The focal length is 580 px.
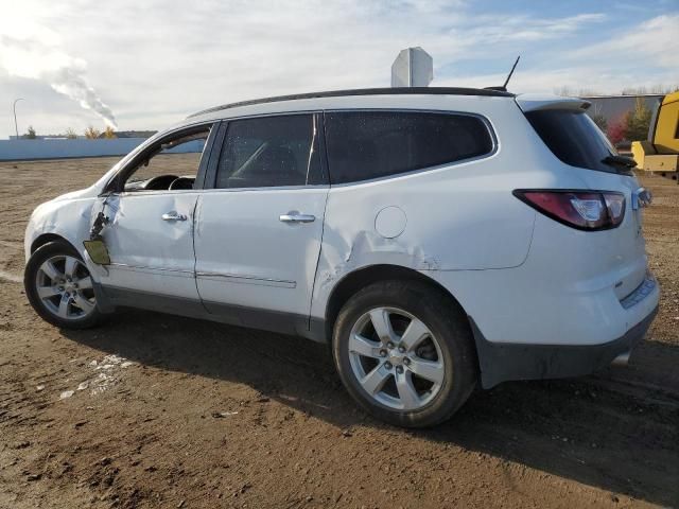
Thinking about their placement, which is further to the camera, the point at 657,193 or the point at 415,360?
the point at 657,193

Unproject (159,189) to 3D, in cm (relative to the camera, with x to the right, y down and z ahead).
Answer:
(-148, -54, 476)

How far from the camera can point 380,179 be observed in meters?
3.17

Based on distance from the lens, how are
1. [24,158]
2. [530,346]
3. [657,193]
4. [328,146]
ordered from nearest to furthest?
[530,346], [328,146], [657,193], [24,158]

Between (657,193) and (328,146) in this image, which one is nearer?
(328,146)

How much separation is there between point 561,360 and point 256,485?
1.58 metres

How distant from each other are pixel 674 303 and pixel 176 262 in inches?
167

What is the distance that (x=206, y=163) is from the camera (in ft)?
13.1

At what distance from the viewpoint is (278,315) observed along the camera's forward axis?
3.59 meters

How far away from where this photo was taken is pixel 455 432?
318cm

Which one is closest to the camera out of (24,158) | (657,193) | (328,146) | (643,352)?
(328,146)

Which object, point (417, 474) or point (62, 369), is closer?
point (417, 474)

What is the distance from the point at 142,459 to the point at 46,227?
8.64 ft

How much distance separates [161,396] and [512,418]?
2184 mm

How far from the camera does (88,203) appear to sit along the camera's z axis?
4.59 metres

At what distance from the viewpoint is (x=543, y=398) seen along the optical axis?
3529mm

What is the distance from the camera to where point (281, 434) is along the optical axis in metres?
3.23

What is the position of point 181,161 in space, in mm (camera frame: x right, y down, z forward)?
(-9177, -5408, 33719)

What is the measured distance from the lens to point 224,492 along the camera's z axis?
107 inches

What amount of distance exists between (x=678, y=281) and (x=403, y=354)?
4.06 meters

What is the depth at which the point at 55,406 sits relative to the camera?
3.63 meters

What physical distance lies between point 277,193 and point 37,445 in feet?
6.37

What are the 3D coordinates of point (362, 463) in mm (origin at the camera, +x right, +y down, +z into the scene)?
(115, 1056, 2918)
